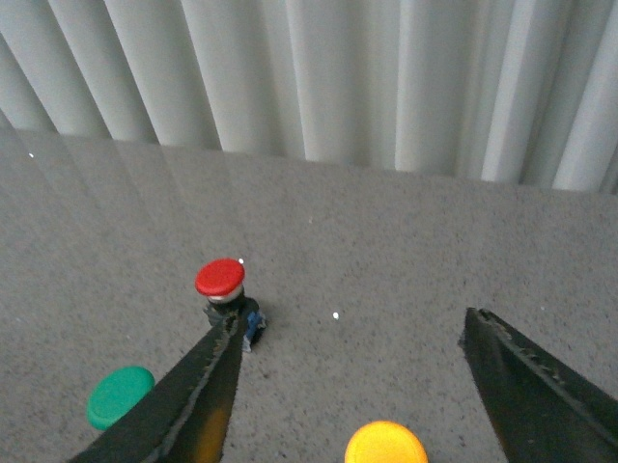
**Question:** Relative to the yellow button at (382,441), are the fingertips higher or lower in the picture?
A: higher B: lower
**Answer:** A

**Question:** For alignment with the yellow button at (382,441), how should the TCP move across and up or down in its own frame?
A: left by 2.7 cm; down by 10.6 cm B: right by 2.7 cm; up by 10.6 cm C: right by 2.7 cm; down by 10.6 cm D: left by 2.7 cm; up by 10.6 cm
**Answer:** C

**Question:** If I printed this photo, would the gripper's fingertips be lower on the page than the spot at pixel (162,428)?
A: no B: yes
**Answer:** A

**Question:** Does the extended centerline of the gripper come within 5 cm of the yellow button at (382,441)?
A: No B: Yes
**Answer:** A

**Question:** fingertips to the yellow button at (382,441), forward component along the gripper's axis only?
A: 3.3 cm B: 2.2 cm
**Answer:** A

